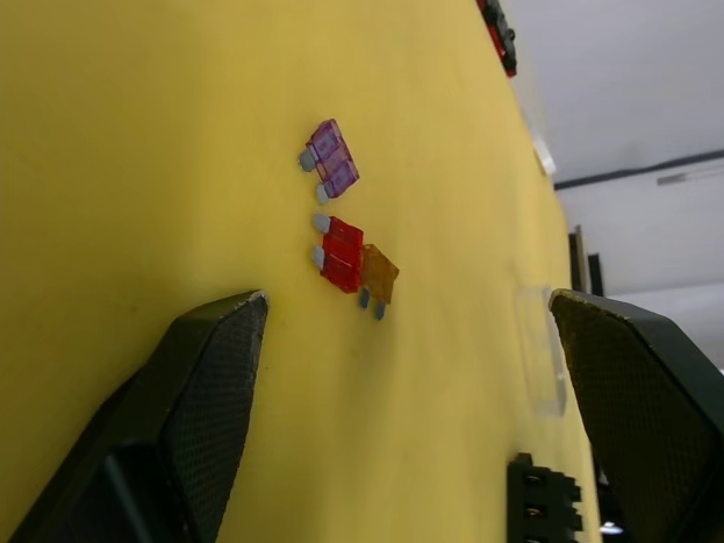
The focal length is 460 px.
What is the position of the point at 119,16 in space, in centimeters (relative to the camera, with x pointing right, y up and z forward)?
(-4.3, 4.5, 7.9)

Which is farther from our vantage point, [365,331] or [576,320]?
[365,331]

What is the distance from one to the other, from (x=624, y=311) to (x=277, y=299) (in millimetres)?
69

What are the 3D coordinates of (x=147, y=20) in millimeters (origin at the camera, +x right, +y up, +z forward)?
(-40, 47, 84)

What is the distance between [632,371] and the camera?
0.229 feet

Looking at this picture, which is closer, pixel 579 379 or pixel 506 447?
pixel 579 379

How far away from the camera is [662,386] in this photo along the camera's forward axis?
6.3cm

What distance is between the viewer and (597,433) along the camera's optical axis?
8.1cm

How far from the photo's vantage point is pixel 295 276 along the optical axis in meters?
0.112

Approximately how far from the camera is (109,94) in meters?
0.076

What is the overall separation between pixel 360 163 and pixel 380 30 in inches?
2.61

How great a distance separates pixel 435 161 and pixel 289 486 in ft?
0.526

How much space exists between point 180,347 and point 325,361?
5.4 centimetres

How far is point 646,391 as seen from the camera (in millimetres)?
66

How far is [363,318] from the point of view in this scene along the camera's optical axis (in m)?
0.136

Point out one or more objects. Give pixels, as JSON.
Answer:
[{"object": "clear cover", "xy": [542, 354]}]

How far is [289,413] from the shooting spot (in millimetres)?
101

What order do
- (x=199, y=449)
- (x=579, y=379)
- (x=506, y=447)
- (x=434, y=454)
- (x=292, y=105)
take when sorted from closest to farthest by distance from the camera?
1. (x=199, y=449)
2. (x=579, y=379)
3. (x=292, y=105)
4. (x=434, y=454)
5. (x=506, y=447)
